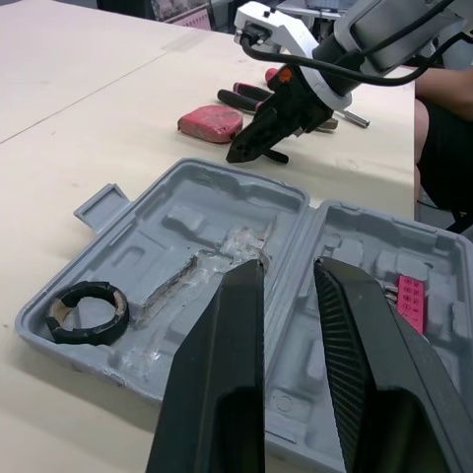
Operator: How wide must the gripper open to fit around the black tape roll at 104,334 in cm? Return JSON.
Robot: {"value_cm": 4.3}
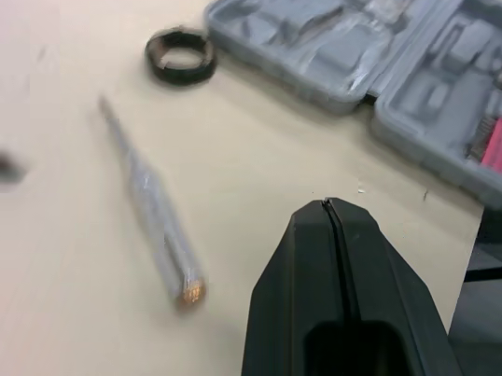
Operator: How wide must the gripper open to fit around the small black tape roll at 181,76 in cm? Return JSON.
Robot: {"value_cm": 4.1}
